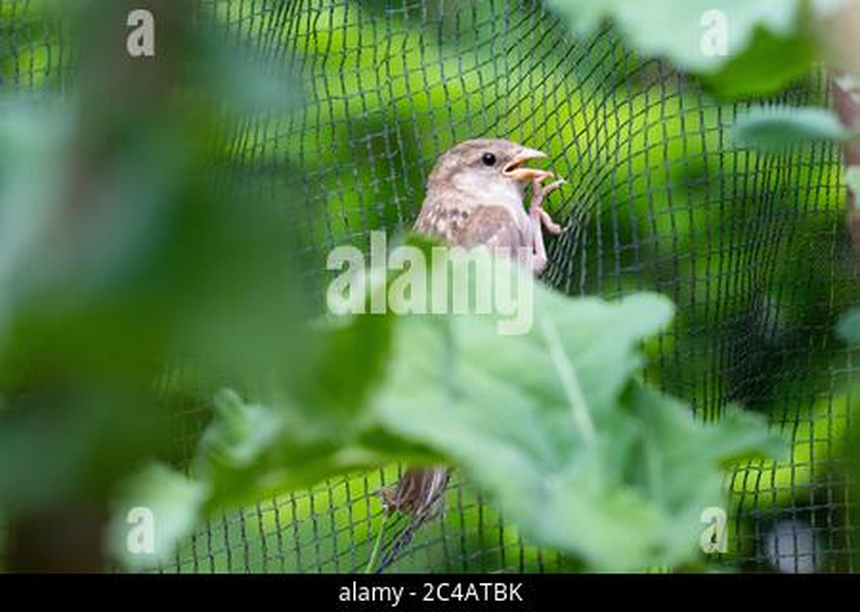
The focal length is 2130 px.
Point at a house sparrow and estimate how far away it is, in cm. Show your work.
Location: (478, 220)
Edge pixels: (413, 526), (505, 140)
Size in the image = sqrt((505 - 413)^2 + (526 - 140)^2) = 397 px
True size: about 11.8 cm
Distance = focal length * true size / size in the image = 2130 * 11.8 / 397 = 63.3 cm
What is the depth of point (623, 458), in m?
0.35
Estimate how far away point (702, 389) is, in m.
0.56
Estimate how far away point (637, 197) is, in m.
0.58
